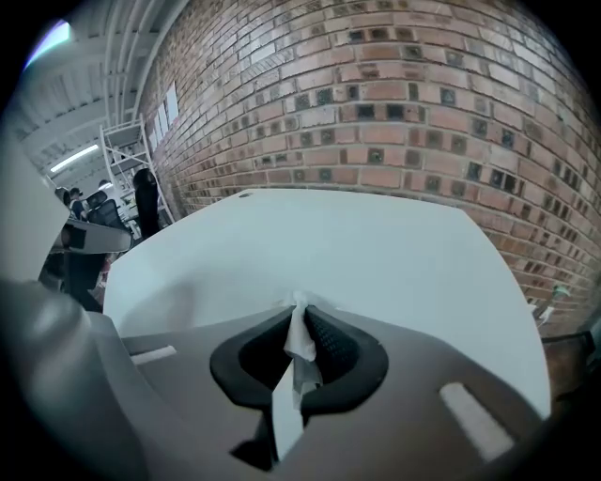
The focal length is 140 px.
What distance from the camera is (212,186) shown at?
2.559ft

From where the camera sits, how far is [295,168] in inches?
18.62

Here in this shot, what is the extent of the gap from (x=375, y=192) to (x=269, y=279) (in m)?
0.389

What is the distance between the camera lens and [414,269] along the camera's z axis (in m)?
0.143

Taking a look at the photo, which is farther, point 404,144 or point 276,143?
point 276,143

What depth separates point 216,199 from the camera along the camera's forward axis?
831 millimetres

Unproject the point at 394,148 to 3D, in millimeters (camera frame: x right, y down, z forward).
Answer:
(245, -234, 299)

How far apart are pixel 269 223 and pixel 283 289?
0.559 ft

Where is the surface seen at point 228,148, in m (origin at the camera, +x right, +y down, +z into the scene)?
(-0.348, -0.421, 0.565)

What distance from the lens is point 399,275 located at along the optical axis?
14.0cm

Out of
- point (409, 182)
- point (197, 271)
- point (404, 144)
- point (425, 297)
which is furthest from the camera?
point (409, 182)

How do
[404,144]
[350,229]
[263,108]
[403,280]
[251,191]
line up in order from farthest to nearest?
[251,191] > [263,108] > [404,144] > [350,229] > [403,280]

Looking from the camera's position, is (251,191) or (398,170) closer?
(398,170)

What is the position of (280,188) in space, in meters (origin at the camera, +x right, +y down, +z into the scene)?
(-0.087, -0.196, 0.544)

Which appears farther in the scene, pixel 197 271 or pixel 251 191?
pixel 251 191

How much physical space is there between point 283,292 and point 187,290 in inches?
5.11

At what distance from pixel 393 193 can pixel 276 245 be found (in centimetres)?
36.6

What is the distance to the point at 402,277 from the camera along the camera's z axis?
5.41 inches

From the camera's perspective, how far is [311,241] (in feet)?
0.705

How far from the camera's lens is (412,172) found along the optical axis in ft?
1.001

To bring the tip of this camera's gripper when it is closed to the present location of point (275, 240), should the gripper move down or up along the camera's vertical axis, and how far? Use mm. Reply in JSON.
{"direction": "up", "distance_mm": 49}

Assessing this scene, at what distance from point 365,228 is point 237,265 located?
21.2cm

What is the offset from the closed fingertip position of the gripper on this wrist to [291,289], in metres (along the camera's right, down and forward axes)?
(-0.004, 0.004, 0.041)

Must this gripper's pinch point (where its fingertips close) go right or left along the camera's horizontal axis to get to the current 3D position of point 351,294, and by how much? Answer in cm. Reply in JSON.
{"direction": "right", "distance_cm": 5.7}

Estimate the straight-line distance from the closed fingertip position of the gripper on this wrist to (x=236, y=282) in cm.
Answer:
9.0

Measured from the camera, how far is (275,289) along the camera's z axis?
147 mm

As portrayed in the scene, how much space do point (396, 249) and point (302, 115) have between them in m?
0.456
